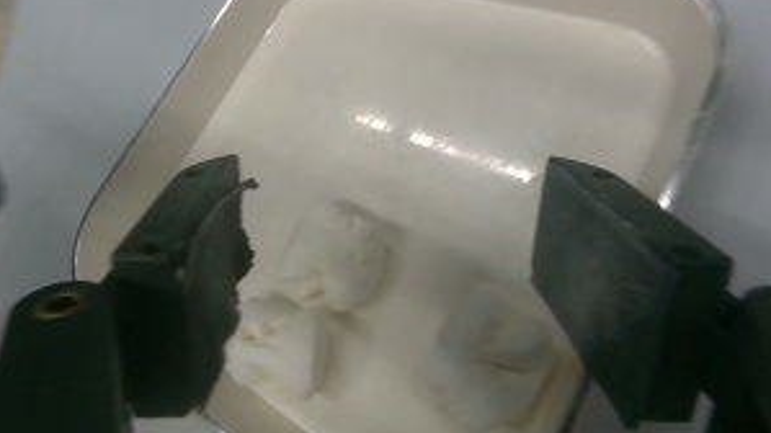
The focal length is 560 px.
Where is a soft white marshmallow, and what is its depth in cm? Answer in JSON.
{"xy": [277, 349], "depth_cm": 14.1}
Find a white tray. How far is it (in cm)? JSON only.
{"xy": [413, 60], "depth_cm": 17.7}
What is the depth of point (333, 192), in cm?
16.9
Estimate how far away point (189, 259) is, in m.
0.07
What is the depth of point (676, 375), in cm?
6.9
